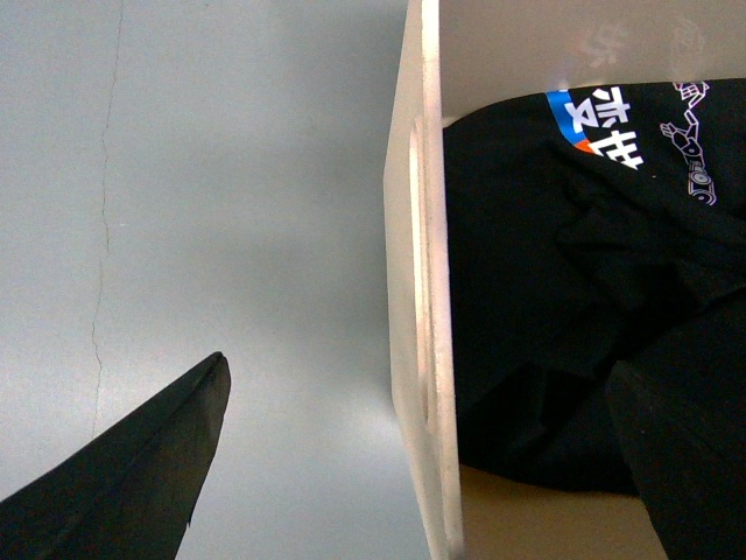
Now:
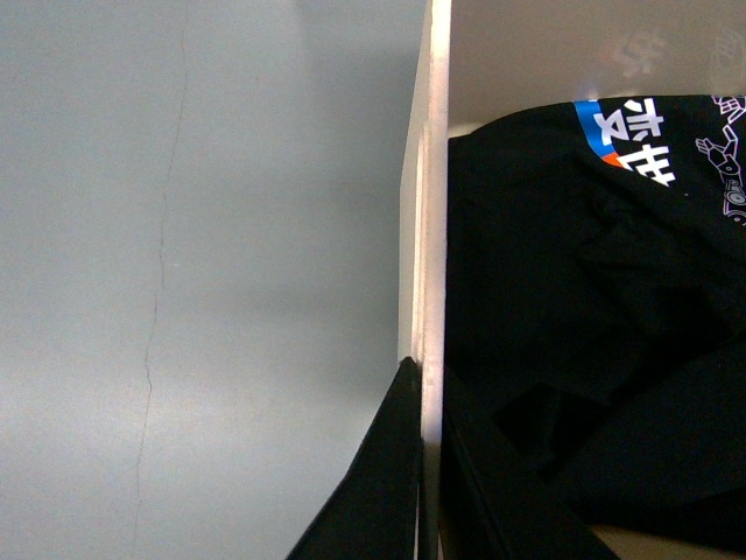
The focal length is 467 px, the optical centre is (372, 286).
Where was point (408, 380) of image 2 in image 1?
on the gripper
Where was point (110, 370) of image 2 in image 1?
[51, 347]
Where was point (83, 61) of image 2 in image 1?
out of view
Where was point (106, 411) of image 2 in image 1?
[49, 393]
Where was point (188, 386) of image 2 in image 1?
[143, 362]
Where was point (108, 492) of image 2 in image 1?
hidden
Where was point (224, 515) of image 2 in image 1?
hidden
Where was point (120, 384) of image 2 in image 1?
[64, 362]
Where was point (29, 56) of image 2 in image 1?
out of view
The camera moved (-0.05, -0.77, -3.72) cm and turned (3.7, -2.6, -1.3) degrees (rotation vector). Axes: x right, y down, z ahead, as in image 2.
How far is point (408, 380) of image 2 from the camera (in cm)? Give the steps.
Same point in image 1: it moves with the camera, so can't triangulate
Depth by eye ≈ 8.7 cm
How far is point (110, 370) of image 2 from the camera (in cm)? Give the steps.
Same point in image 1: (51, 347)
Lens distortion: small
With the camera's turn undone = (51, 347) rotated by (-3.7, 2.6, 1.3) degrees = (77, 369)
Parallax in x = 77 - 110 = -33 px
Pixels from centre = 77 - 372 = -295 px
Depth = (focal length · move right - pixels from centre · move ahead) / parallax = (467 · (-0.05) - (-295) · (-3.72)) / (-33) = (-23.35 - 1097.4) / (-33) = -1120.75 / (-33) = 34.0 cm
